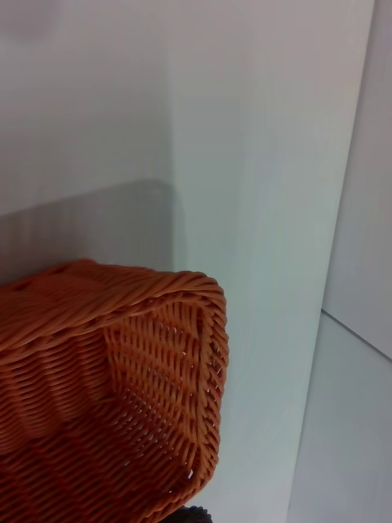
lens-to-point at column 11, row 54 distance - 261 millimeters
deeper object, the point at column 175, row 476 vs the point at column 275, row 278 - The point at column 275, row 278
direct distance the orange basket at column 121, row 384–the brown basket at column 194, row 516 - 114 millimeters
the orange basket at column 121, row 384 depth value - 397 millimeters
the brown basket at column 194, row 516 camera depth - 382 millimeters
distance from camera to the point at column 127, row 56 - 296 millimeters
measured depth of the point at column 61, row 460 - 373 millimeters
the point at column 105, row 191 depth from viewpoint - 327 millimeters
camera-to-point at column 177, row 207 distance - 369 millimeters
